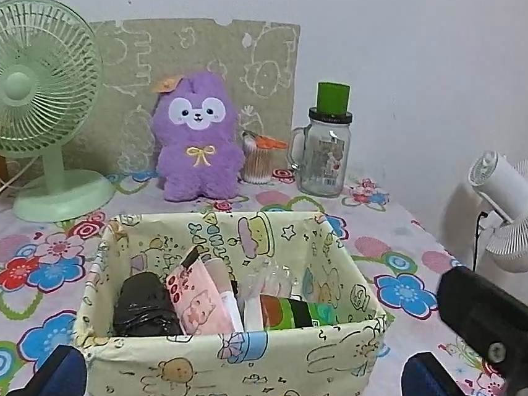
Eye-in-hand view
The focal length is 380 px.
Prompt: Which has fewer pixel columns between it and the image's right edge: the black roll or the green packet @ (300, 313)?
Response: the green packet

Prompt: If the green desk fan slid into the green packet @ (300, 313), which way would the green packet @ (300, 313) get knocked from the camera's view, right or left?
Response: right

Prompt: Counting pixel columns from the left edge, does the black roll come after the middle column?
Response: no

Prompt: To tow the purple plush toy over to the green lid, which way should the robot drag it, right or left?
Response: right

Prompt: To stretch a string straight from the camera to one object, which needs the longer string, the pink pouch or the purple plush toy?
Response: the purple plush toy

Prompt: From the camera's perspective, is 'to the left of the green lid' a wrong description of where the green desk fan is?
Response: no

